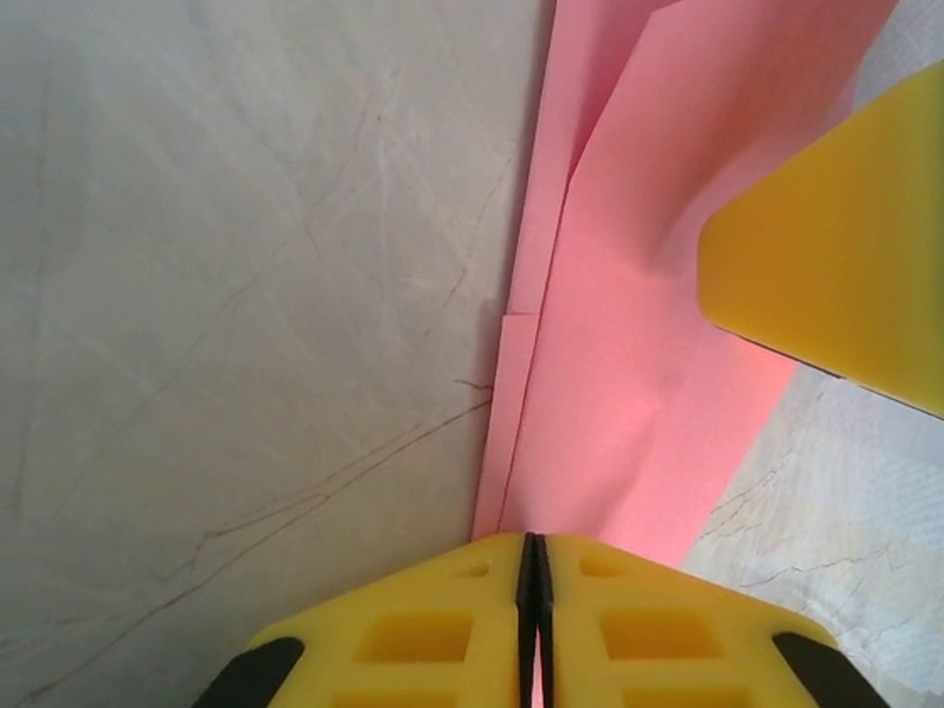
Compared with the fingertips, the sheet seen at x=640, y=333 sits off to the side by 17 mm to the right.
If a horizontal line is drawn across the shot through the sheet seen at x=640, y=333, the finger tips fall below it.
